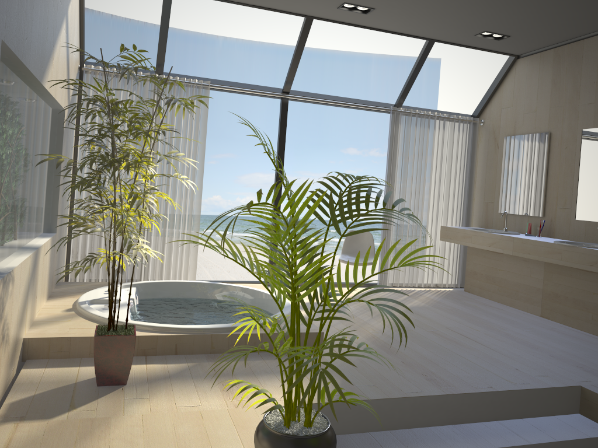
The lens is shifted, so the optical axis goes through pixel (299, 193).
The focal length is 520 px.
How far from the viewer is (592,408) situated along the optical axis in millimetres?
3083

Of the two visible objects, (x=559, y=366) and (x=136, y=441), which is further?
(x=559, y=366)

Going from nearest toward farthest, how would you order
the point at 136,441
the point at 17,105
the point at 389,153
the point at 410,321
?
the point at 410,321 < the point at 136,441 < the point at 17,105 < the point at 389,153

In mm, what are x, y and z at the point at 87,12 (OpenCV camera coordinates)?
(-5696, -4875, 13949)

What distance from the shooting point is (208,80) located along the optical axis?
5.37m

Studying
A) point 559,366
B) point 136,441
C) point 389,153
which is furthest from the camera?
point 389,153

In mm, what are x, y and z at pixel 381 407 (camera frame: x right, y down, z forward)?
(436, 1133, 2728)

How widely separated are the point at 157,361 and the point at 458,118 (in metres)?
4.58

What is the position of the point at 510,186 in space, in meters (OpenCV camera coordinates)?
(2.35, -0.07, 5.75)

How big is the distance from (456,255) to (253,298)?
285 centimetres

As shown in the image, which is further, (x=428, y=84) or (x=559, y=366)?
(x=428, y=84)

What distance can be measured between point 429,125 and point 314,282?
4.50 metres

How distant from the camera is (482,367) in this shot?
3.38 m

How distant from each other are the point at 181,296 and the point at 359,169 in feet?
39.8

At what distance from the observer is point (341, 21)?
5.09 m

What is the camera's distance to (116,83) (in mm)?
4999

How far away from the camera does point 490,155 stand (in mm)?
6131

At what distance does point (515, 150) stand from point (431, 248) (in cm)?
146

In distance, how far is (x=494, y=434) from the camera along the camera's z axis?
2798 millimetres

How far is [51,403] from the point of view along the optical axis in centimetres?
238

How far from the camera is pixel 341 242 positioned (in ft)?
53.5

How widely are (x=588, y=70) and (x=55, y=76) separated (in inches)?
182

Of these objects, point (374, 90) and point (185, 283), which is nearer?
point (185, 283)
